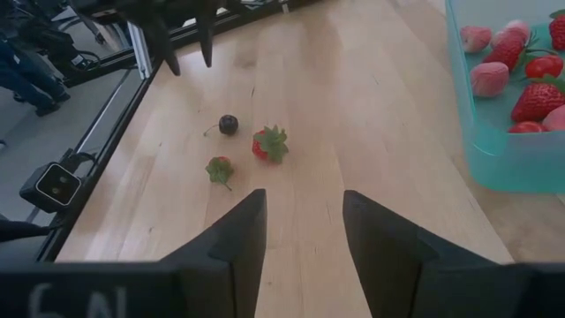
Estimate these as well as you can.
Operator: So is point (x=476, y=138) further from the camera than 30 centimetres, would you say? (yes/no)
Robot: no
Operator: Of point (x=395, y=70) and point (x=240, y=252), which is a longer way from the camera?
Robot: point (x=395, y=70)
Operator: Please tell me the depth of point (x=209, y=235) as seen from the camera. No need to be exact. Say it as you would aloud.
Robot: seven centimetres
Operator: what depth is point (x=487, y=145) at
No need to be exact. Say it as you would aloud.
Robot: eighteen centimetres
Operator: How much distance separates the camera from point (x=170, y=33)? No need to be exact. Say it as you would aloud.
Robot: sixty-seven centimetres
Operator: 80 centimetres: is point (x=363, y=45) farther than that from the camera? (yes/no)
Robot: no
